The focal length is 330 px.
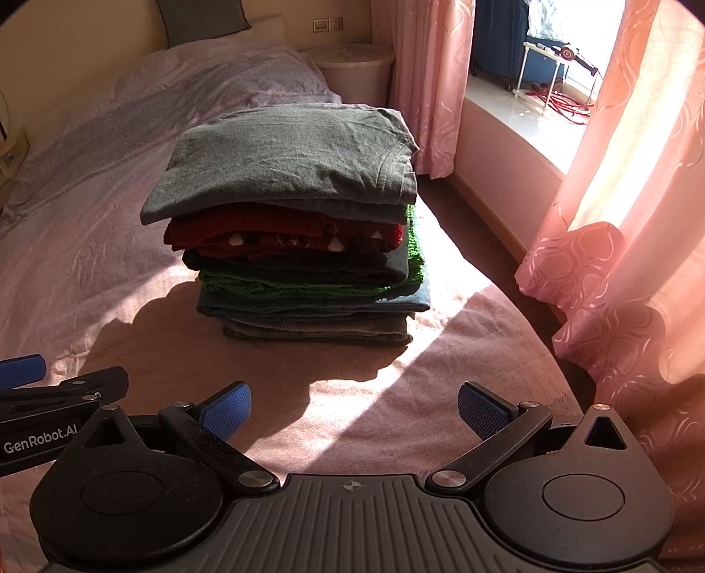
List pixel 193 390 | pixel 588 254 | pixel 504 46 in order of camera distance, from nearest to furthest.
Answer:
pixel 193 390 → pixel 588 254 → pixel 504 46

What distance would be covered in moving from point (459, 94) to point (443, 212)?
0.550 metres

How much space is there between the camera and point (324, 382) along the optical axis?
17.54 inches

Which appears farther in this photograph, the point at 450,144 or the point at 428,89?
the point at 450,144

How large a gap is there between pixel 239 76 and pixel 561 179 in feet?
3.812

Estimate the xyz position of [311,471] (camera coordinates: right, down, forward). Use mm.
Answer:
(-50, 208, 370)

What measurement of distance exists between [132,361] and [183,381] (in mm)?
116

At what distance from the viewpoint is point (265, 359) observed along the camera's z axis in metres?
0.480

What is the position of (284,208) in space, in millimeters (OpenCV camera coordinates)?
(-70, -100, 329)

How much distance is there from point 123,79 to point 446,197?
160.1cm

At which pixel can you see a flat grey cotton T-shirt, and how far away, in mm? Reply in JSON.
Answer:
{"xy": [291, 154], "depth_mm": 322}

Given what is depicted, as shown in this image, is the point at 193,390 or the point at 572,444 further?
the point at 193,390

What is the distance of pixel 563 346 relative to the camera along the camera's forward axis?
3.051ft

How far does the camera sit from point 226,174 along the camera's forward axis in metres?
0.313

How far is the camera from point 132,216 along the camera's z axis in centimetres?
66.8

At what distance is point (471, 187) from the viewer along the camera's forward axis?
138.0cm

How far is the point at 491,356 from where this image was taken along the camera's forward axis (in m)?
0.445

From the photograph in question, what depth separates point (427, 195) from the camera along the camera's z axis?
148.2 cm
